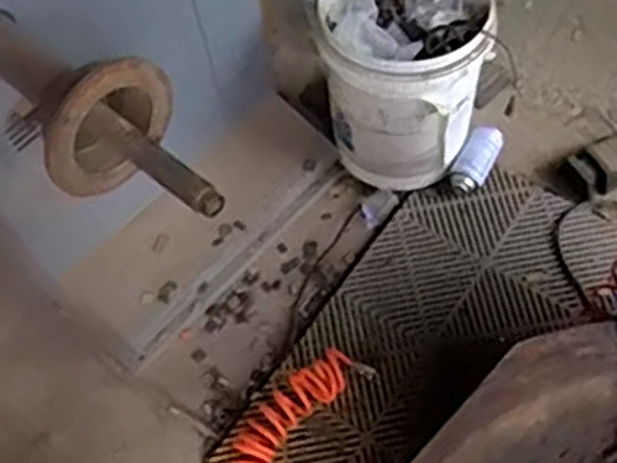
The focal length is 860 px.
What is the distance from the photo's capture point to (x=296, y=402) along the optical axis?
1336 mm

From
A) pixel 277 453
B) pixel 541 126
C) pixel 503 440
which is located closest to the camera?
pixel 503 440

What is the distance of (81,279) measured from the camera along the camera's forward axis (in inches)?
58.36

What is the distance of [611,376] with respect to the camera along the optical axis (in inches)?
29.36

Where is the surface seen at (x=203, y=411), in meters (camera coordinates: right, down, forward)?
(-0.168, 0.289, 1.381)

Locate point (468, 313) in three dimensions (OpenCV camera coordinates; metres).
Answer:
(0.269, 0.137, 1.437)

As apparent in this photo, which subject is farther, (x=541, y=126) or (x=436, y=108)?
(x=541, y=126)

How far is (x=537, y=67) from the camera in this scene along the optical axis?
171.6cm

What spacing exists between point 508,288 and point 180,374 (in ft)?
1.879

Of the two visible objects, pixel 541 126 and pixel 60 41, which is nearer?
pixel 60 41

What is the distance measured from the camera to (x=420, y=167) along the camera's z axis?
4.996ft

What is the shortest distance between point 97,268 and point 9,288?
0.507 ft

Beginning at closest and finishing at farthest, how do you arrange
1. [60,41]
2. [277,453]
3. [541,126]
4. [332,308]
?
1. [60,41]
2. [277,453]
3. [332,308]
4. [541,126]

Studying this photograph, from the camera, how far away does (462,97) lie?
143.2cm

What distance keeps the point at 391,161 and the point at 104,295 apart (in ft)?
1.788

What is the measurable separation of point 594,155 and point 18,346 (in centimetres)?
109.4

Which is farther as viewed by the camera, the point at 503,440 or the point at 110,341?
the point at 110,341

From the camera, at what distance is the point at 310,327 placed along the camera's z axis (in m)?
1.454

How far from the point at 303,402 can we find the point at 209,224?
0.359 m

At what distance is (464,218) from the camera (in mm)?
1541

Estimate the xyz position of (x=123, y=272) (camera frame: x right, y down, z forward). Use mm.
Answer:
(-317, 70, 1475)

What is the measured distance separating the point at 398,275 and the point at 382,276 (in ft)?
0.093

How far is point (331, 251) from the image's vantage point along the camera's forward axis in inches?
60.04
